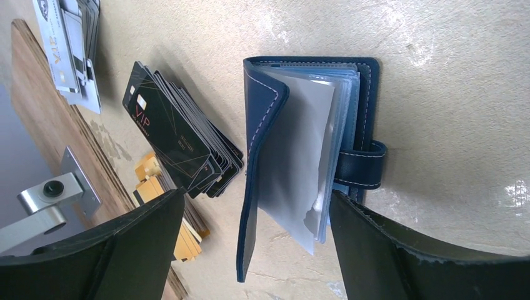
aim check on the card holder at (x=354, y=164), tolerance 1 in
a) No
b) Yes
Answer: a
Compute the depth of the card holder at (x=354, y=164) in camera coordinates.
a) 23.1 in
b) 11.0 in
c) 5.3 in
Answer: c
